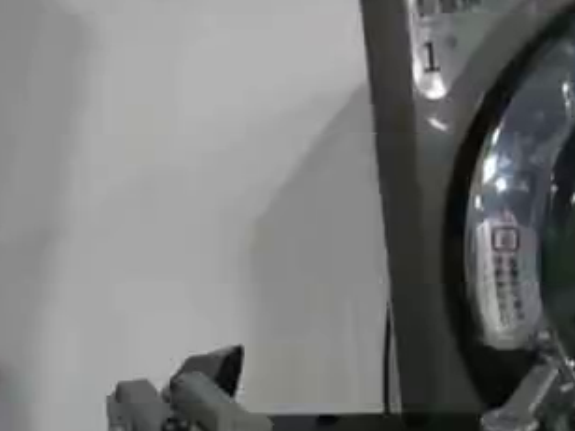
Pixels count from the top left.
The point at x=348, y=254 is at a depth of 4.7 ft.
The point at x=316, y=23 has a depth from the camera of 4.9 ft.
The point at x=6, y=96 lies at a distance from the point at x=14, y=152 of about 0.5 ft.
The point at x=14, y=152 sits 5.2 ft from the camera.
